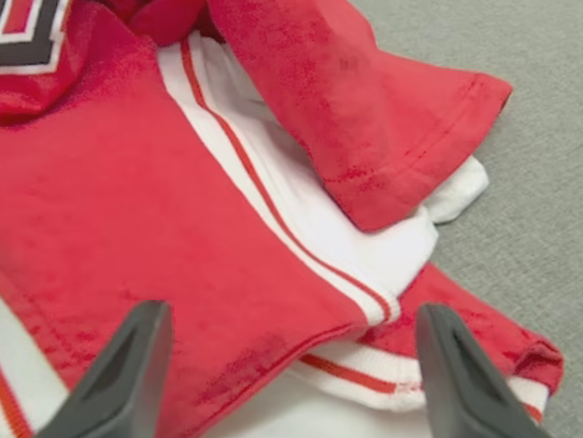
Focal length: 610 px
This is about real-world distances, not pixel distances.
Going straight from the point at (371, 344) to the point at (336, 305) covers 0.022 metres.
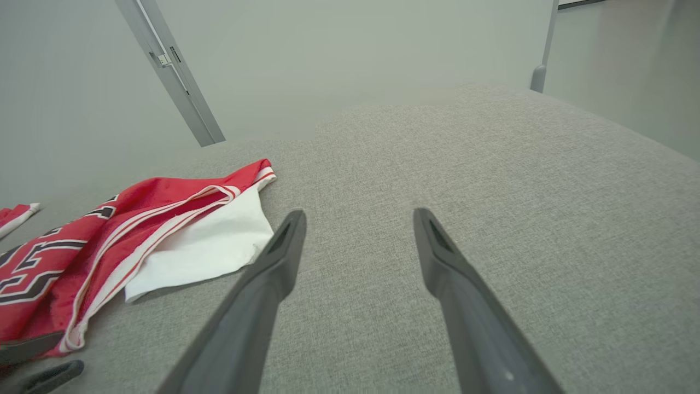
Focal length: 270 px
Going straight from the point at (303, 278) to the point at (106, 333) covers 0.152 metres.
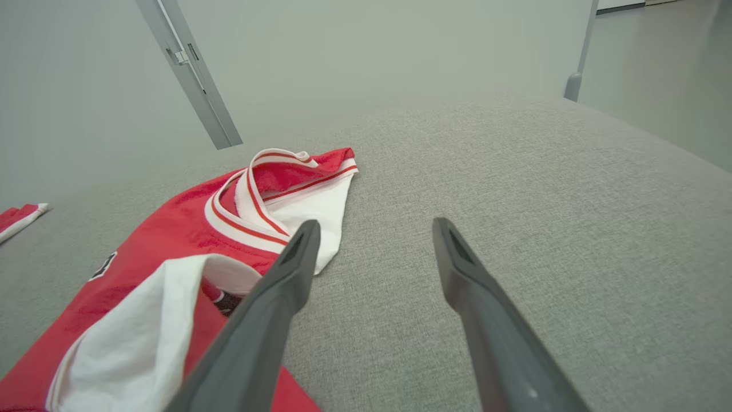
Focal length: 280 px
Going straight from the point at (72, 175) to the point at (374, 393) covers 0.992 metres.
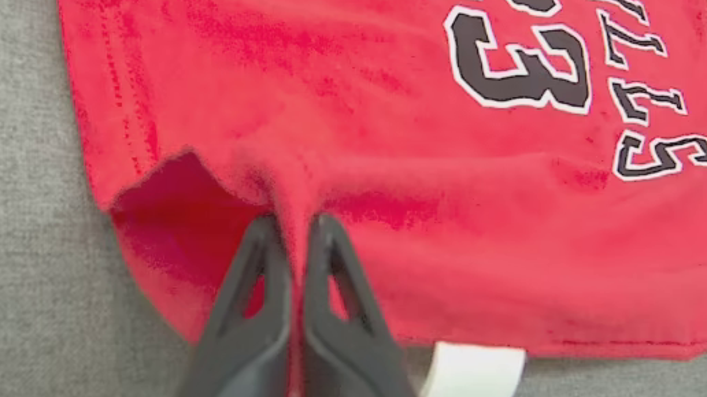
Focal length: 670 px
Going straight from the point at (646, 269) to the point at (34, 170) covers 0.225 metres.
